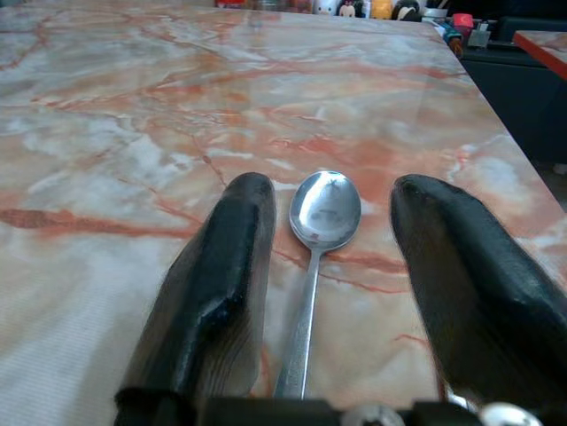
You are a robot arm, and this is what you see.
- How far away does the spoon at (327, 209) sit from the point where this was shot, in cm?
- Close to 18.1 centimetres.
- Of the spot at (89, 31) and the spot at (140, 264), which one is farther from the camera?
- The spot at (89, 31) is further away.
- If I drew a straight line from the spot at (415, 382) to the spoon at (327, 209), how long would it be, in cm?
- It's about 8.7 centimetres.
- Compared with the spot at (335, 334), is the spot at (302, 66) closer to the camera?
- No.
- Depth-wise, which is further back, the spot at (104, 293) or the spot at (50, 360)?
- I think the spot at (104, 293).
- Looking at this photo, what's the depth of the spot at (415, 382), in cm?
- Maybe 12.1 centimetres.
